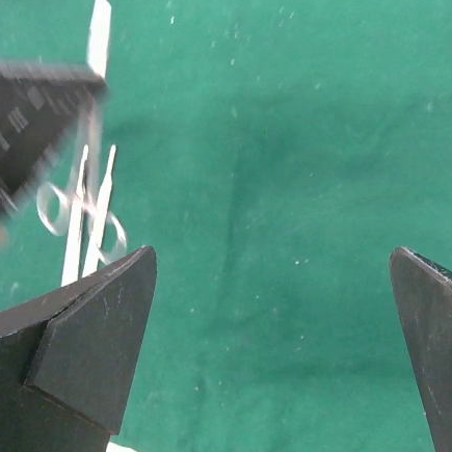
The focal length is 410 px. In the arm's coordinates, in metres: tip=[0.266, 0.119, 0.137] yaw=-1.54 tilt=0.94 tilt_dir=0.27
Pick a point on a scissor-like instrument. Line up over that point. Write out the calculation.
Scissor-like instrument: at (81, 212)
Where the gripper would land: (334, 241)
Error right in the picture ≈ -0.202 m
Error up in the picture ≈ 0.019 m
Picture right, in the arm's axes = (cos(yaw), sin(yaw)) = (cos(-1.54), sin(-1.54)) = (0.031, -1.000)
Picture up, in the arm's axes = (-sin(yaw), cos(yaw)) = (1.000, 0.031)
Move = error right × picture right + error up × picture up = -0.202 × (0.031, -1.000) + 0.019 × (1.000, 0.031) = (0.013, 0.203) m
Goal = tip + move = (0.266, 0.119) + (0.013, 0.203) = (0.279, 0.322) m
Length of the move = √(0.013² + 0.203²) = 0.203 m
Already lined up (within 0.02 m)? 0.203 ≥ 0.02, so no
